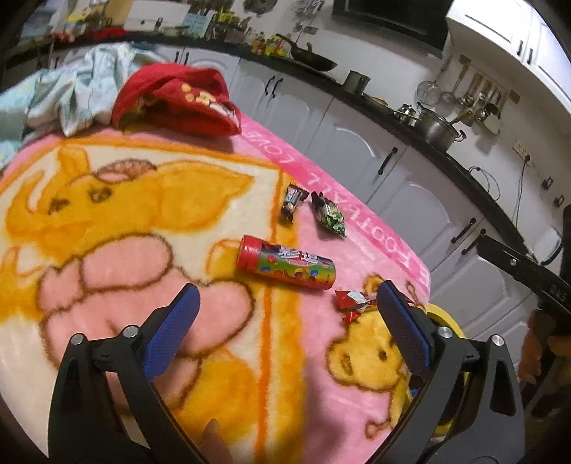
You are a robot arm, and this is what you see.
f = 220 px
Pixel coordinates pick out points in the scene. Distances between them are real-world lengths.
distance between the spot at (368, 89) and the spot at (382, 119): 701 mm
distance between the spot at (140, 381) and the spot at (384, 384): 203 mm
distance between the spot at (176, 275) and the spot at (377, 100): 1005 mm
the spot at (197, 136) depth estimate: 334 mm
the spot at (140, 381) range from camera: 43 mm
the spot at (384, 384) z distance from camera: 152 mm
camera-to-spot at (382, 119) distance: 707 mm
